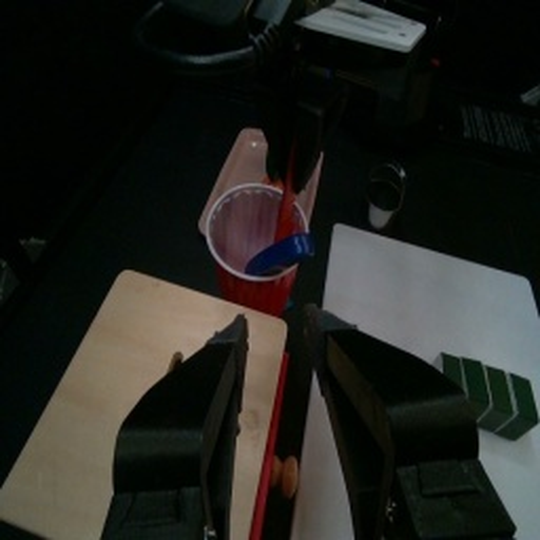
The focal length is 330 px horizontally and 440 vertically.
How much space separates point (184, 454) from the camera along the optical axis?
0.228 ft

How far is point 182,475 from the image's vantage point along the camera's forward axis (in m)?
0.069

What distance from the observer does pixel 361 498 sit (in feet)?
0.325

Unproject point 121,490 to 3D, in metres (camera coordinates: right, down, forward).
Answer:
(-0.032, 0.035, 0.069)

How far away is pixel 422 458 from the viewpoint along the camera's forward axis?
0.232ft

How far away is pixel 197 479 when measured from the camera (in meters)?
0.069

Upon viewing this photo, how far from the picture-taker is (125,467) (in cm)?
6.9

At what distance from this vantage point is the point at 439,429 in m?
0.071

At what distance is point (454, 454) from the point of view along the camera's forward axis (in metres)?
0.071

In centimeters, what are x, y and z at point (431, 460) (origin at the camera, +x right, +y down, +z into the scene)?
(3.5, 3.1, 7.1)

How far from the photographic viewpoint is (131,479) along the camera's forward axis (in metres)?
0.069

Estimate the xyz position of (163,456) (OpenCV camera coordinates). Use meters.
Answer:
(-0.023, 0.029, 0.069)
